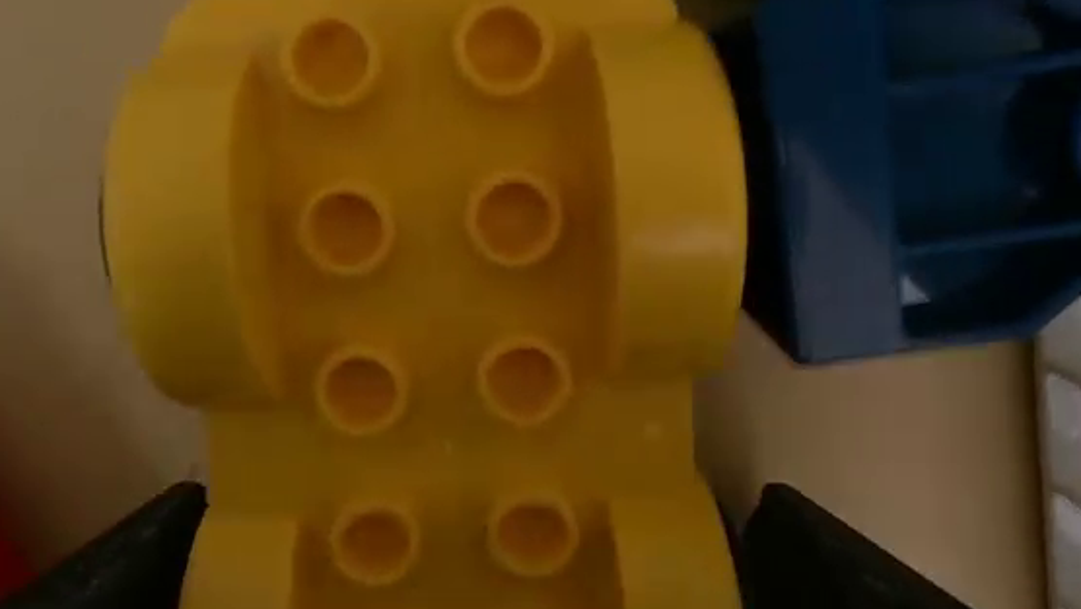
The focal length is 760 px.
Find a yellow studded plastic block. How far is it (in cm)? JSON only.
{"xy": [426, 216], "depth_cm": 7.1}
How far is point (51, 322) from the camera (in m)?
0.104
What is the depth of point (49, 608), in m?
0.063
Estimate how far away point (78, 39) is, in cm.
9.8
